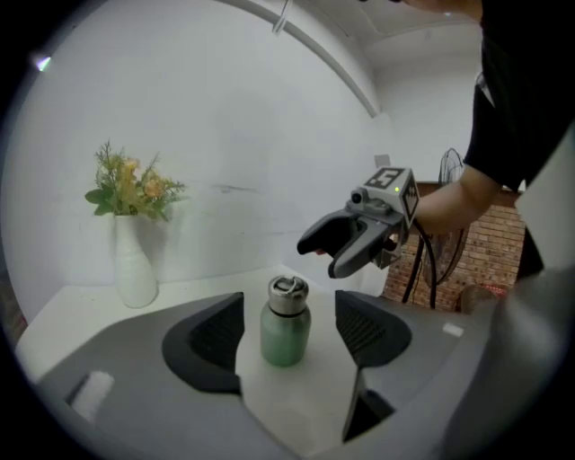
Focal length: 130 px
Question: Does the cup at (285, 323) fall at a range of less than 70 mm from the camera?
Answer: nope

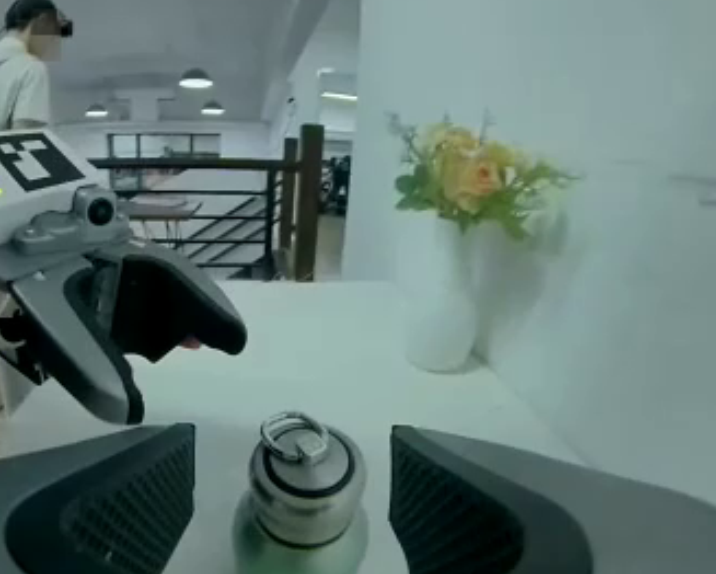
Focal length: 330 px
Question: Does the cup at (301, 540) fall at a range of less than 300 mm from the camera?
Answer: yep

